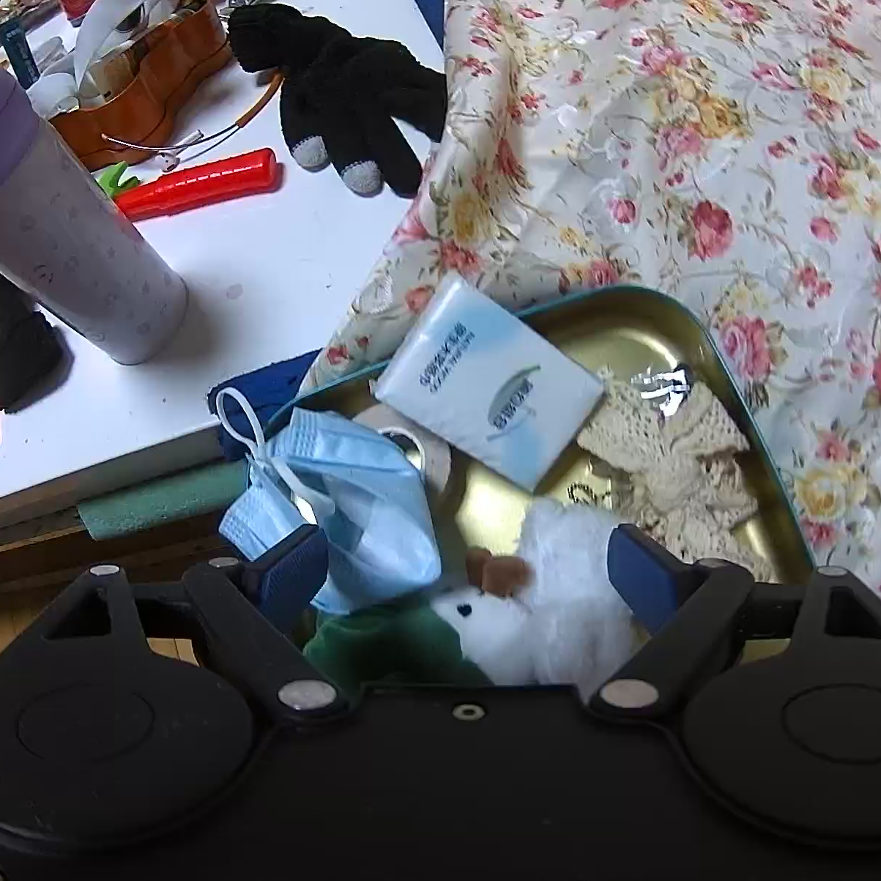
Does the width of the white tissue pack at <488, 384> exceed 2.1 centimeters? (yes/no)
yes
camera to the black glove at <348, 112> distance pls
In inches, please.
The black glove at <348, 112> sits about 11.3 inches away.
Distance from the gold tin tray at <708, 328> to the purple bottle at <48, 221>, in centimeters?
About 28.0 centimeters.
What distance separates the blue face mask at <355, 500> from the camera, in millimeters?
Somewhere near 166 millimeters.
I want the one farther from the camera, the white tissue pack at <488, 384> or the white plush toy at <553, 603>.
the white tissue pack
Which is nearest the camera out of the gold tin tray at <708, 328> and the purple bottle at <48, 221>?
Should be the purple bottle.
